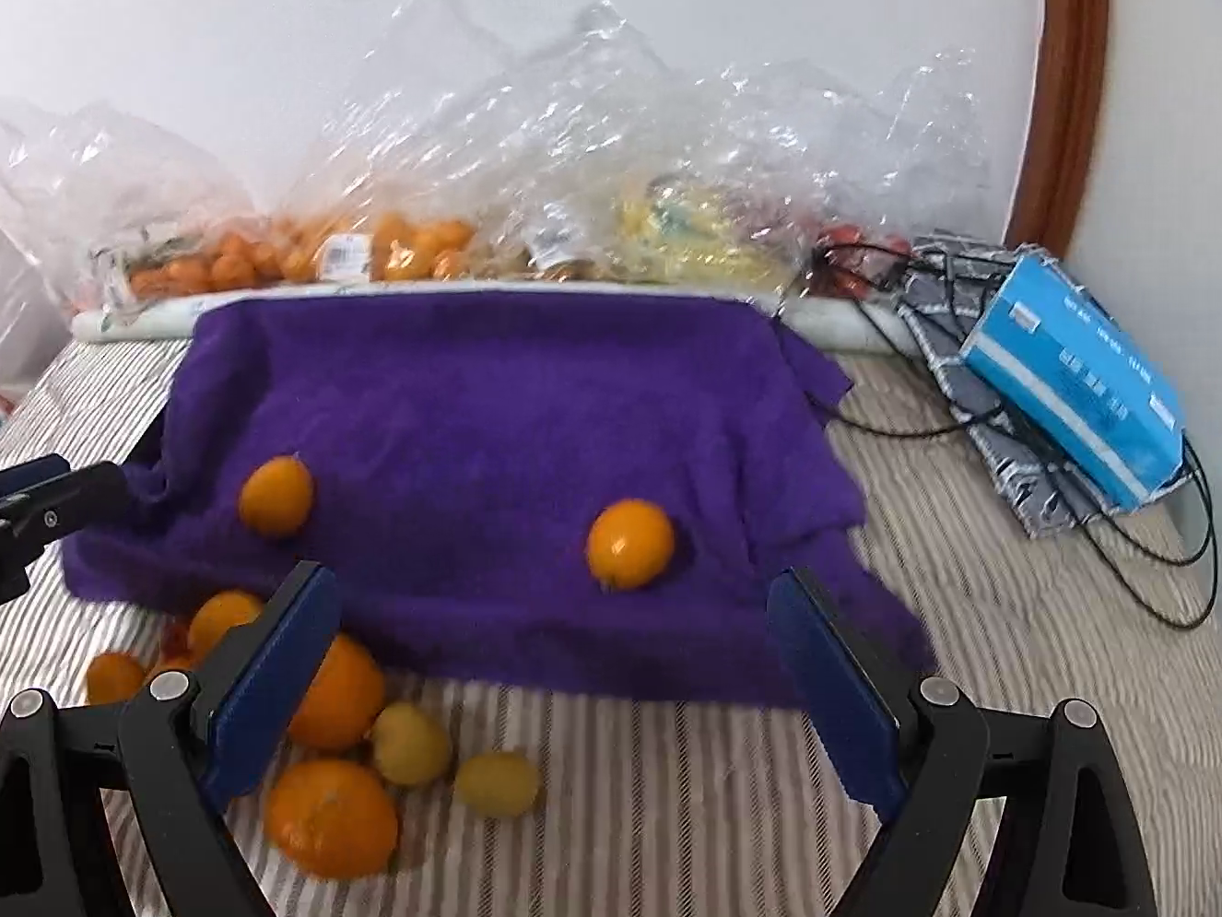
> If the blue tissue pack were shoved sideways into the small orange located at (628, 549), which side of the blue tissue pack would take the hit, right or left, as the camera sees it?
left
> Suppose the frame gets spun around a half turn. Would the small orange located at (628, 549) then be to the left or right of the blue tissue pack?
right
> If objects in the photo were listed from top to bottom, which of the small orange located at (628, 549) or the blue tissue pack would come earlier?
the blue tissue pack
